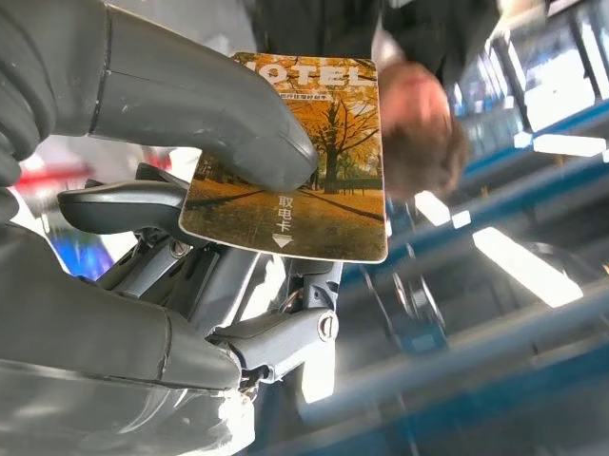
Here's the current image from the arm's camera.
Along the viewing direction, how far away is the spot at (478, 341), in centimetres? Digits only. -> 245.3
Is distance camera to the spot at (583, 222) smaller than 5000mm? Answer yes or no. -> yes
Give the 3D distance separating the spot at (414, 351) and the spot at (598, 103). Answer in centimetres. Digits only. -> 430.6
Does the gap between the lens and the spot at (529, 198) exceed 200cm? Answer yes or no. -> yes
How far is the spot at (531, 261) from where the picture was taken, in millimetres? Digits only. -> 2903
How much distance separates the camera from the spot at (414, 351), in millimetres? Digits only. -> 2370
